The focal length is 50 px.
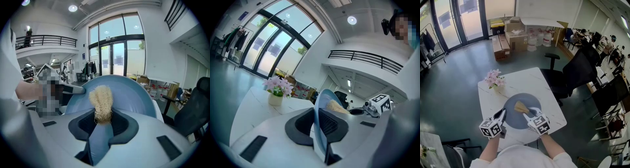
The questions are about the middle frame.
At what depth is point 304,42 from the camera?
2.163 m

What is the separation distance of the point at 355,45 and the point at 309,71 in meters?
3.436

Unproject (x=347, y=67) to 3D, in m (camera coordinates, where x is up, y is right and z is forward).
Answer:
(0.745, 1.480, 1.964)

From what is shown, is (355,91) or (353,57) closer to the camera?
(353,57)

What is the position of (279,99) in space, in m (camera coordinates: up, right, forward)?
(-0.105, -0.244, 0.284)

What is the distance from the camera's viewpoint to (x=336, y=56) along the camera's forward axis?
9.140 feet

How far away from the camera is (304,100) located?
0.656 m

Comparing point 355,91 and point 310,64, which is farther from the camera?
point 355,91

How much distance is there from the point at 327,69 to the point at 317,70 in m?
1.016

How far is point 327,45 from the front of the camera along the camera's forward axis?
9.308 ft

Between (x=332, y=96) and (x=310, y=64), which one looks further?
(x=310, y=64)

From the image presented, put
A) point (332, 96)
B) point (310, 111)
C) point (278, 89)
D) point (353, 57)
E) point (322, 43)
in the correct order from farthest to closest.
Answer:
1. point (322, 43)
2. point (353, 57)
3. point (278, 89)
4. point (332, 96)
5. point (310, 111)

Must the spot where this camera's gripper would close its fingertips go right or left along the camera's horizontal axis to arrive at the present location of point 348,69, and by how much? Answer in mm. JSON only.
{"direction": "right", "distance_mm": 1570}

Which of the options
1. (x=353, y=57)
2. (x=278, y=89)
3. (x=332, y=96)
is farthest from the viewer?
(x=353, y=57)

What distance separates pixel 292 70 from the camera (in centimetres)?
244.7

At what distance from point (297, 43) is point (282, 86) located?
2.861 meters

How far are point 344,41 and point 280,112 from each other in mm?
4916

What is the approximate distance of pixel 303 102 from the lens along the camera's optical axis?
1.879 ft

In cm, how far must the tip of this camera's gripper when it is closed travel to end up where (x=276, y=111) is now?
31.0

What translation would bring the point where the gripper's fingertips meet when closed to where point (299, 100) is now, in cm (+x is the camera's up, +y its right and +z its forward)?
(-15.1, -19.4, 45.8)

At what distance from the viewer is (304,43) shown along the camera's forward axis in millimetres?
2219

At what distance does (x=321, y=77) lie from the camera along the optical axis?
11.685 ft

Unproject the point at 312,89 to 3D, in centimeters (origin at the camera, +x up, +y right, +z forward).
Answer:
(-33.3, -12.7, 271.2)

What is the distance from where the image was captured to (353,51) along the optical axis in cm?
208.6

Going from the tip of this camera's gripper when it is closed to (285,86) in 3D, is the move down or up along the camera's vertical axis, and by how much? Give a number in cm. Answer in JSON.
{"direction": "up", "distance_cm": 3.9}

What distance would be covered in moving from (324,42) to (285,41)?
2.273 metres

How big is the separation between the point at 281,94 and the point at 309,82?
2799 mm
